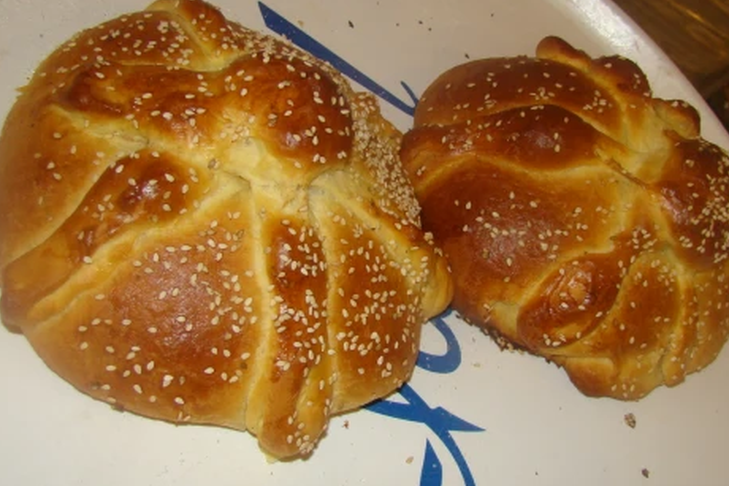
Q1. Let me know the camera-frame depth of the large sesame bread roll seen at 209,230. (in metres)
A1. ~0.268 metres

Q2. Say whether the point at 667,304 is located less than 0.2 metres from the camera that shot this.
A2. No

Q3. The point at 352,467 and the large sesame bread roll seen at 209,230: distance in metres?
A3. ~0.095 metres

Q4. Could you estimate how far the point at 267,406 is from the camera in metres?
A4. ~0.278 metres

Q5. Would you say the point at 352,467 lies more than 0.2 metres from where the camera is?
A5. Yes

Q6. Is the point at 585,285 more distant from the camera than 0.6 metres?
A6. No

